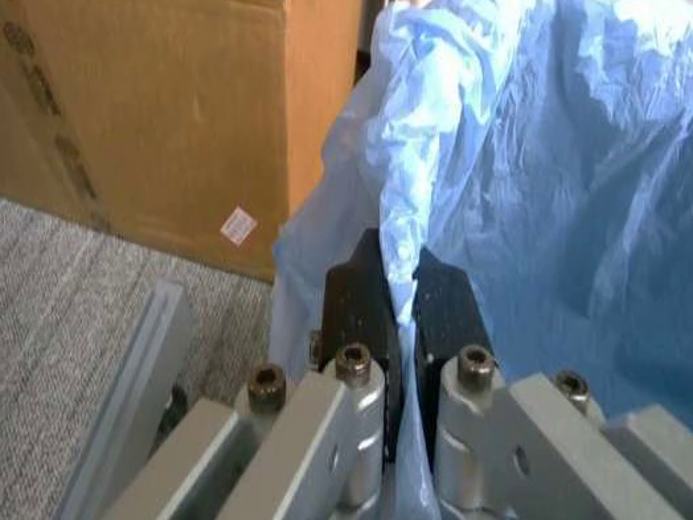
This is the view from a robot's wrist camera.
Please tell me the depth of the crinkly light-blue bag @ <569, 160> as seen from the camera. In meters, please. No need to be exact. I'd estimate 0.19 m.
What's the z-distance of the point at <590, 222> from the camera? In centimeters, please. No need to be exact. Maybe 20 cm.
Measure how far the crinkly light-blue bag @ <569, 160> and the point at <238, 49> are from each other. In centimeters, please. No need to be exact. That's roughly 28 cm.
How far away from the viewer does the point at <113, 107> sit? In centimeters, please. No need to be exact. The camera is 43 cm from the point at <113, 107>.
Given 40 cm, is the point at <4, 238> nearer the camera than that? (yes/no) no
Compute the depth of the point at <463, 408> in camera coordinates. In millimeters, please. About 86 mm from the camera.
